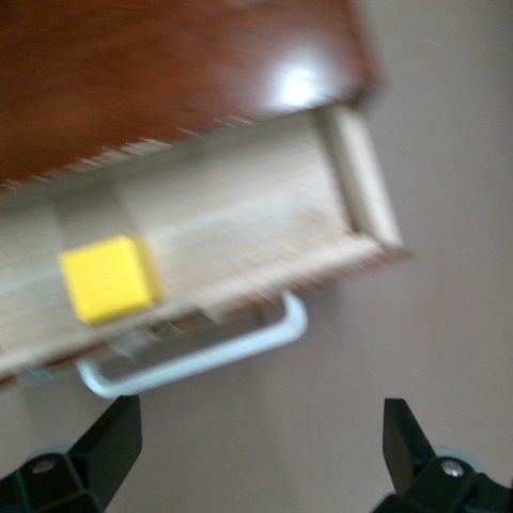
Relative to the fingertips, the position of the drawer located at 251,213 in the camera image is higher.
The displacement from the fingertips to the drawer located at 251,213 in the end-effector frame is 2 centimetres to the left, 8 centimetres up and 19 centimetres forward.
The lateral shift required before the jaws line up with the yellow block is 11 centimetres to the left.
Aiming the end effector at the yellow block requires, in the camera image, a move up.
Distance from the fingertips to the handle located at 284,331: 16 centimetres.
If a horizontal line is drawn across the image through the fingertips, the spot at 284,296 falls above it.
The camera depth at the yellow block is 28 centimetres.
